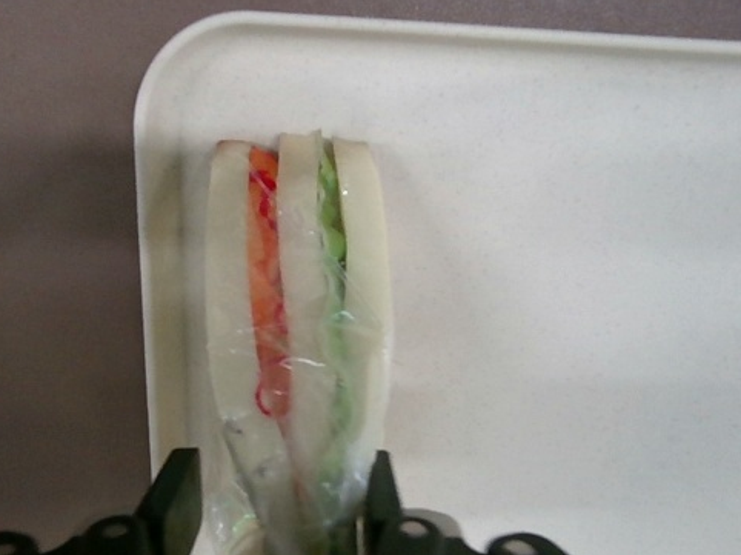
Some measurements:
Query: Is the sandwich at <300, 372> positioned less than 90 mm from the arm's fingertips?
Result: Yes
